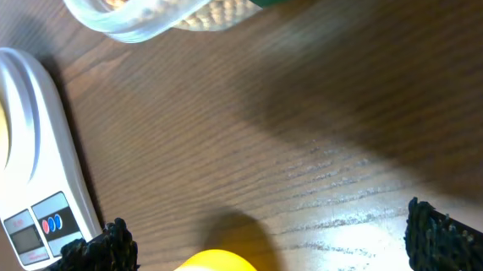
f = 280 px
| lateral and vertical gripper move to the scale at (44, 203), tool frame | 20.1cm left, 8.5cm down |
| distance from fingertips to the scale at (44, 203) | 25.5cm |
